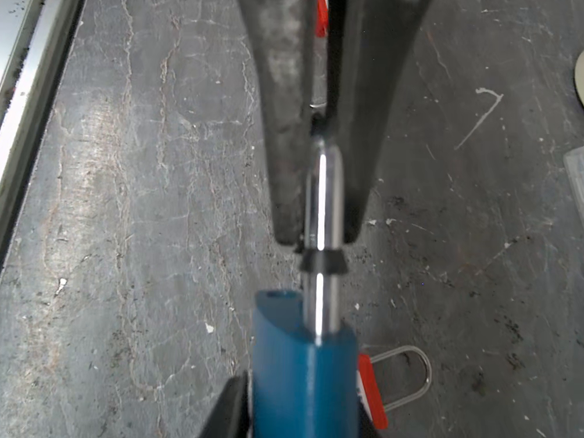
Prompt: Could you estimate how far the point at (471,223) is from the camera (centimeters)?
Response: 29.7 cm.

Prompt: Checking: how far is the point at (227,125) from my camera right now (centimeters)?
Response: 27.2 cm.

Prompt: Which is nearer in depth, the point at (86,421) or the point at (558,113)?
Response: The point at (86,421).

